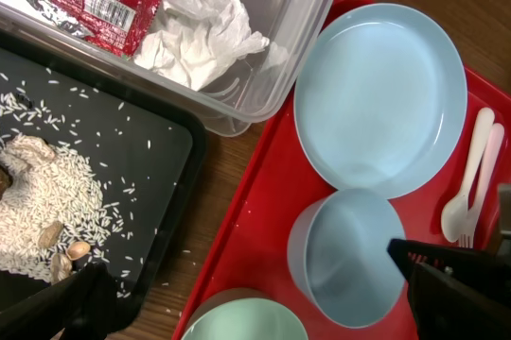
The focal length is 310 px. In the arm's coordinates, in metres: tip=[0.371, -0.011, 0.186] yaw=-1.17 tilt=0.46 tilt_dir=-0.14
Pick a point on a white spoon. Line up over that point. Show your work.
White spoon: pixel (456, 207)
Spot straight below the gripper: (209, 192)
Error right in the image ≈ 0.274 m
Error up in the image ≈ -0.024 m
Image right, in the arm's axes = (cos(yaw), sin(yaw)) = (cos(-1.17), sin(-1.17)) = (0.390, -0.921)
Image up, in the arm's axes = (-sin(yaw), cos(yaw)) = (0.921, 0.390)
Move = error right * image right + error up * image up = 0.274 * (0.390, -0.921) + (-0.024) * (0.921, 0.390) = (0.085, -0.262) m
Goal = tip + move = (0.371, -0.011) + (0.085, -0.262) = (0.456, -0.273) m
Distance to move = sqrt(0.085^2 + (-0.262)^2) = 0.275 m
Lined up before moving (within 0.02 m)? 0.275 >= 0.02, so no
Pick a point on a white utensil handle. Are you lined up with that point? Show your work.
White utensil handle: pixel (485, 116)
Spot straight below the gripper: (209, 192)
Error right in the image ≈ 0.309 m
Error up in the image ≈ 0.079 m
Image right, in the arm's axes = (cos(yaw), sin(yaw)) = (cos(-1.17), sin(-1.17)) = (0.390, -0.921)
Image up, in the arm's axes = (-sin(yaw), cos(yaw)) = (0.921, 0.390)
Move = error right * image right + error up * image up = 0.309 * (0.390, -0.921) + 0.079 * (0.921, 0.390) = (0.193, -0.254) m
Goal = tip + move = (0.371, -0.011) + (0.193, -0.254) = (0.564, -0.265) m
Distance to move = sqrt(0.193^2 + (-0.254)^2) = 0.319 m
Lined up (within 0.02 m)? 0.319 >= 0.02, so no
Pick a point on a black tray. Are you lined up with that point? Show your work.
Black tray: pixel (162, 168)
Spot straight below the gripper: (209, 192)
Error right in the image ≈ -0.042 m
Error up in the image ≈ 0.022 m
Image right, in the arm's axes = (cos(yaw), sin(yaw)) = (cos(-1.17), sin(-1.17)) = (0.390, -0.921)
Image up, in the arm's axes = (-sin(yaw), cos(yaw)) = (0.921, 0.390)
Move = error right * image right + error up * image up = -0.042 * (0.390, -0.921) + 0.022 * (0.921, 0.390) = (0.004, 0.047) m
Goal = tip + move = (0.371, -0.011) + (0.004, 0.047) = (0.375, 0.036) m
Distance to move = sqrt(0.004^2 + 0.047^2) = 0.047 m
Lined up (within 0.02 m)? 0.047 >= 0.02, so no
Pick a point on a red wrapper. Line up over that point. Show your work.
Red wrapper: pixel (117, 19)
Spot straight below the gripper: (209, 192)
Error right in the image ≈ -0.069 m
Error up in the image ≈ 0.135 m
Image right, in the arm's axes = (cos(yaw), sin(yaw)) = (cos(-1.17), sin(-1.17)) = (0.390, -0.921)
Image up, in the arm's axes = (-sin(yaw), cos(yaw)) = (0.921, 0.390)
Move = error right * image right + error up * image up = -0.069 * (0.390, -0.921) + 0.135 * (0.921, 0.390) = (0.097, 0.116) m
Goal = tip + move = (0.371, -0.011) + (0.097, 0.116) = (0.468, 0.105) m
Distance to move = sqrt(0.097^2 + 0.116^2) = 0.151 m
Lined up before moving (within 0.02 m)? 0.151 >= 0.02, so no
